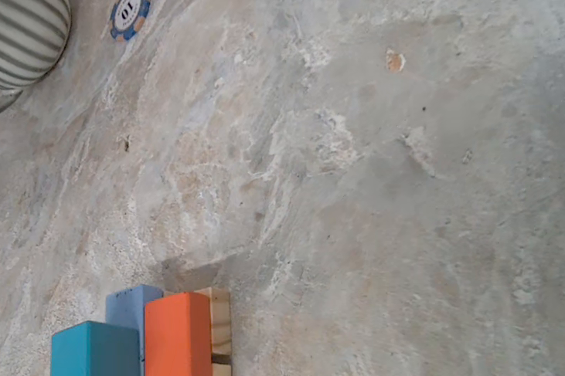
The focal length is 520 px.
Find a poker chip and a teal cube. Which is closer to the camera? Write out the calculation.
Poker chip: at (126, 21), depth ≈ 36.1 cm
Teal cube: at (95, 352), depth ≈ 22.7 cm
Depths: 22.7 < 36.1
Closer: teal cube
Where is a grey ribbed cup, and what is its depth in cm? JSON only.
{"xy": [2, 11], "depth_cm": 36.1}
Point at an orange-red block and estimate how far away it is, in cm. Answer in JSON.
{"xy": [178, 316], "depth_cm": 23.5}
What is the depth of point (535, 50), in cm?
18.7
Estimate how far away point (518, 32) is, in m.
0.192
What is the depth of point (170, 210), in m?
0.297
